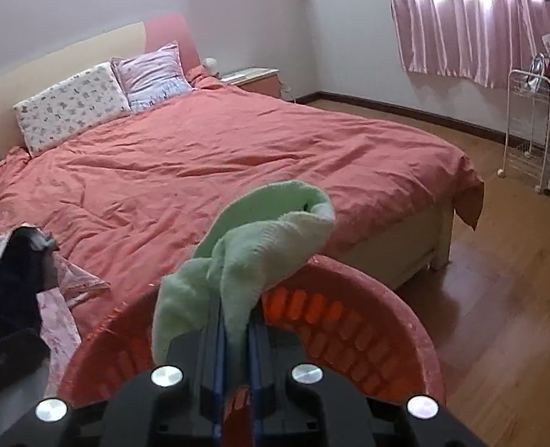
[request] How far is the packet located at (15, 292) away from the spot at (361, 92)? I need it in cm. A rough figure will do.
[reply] 303
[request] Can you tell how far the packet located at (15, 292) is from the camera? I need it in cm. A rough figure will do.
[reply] 13
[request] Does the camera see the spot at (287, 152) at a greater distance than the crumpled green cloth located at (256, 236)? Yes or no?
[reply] Yes
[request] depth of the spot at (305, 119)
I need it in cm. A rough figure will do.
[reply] 139
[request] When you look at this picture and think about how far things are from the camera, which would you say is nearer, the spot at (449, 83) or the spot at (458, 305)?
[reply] spot at (458, 305)
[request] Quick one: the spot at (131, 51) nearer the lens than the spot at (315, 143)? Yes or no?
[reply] No
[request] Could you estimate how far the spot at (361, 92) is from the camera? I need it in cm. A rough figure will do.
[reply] 283
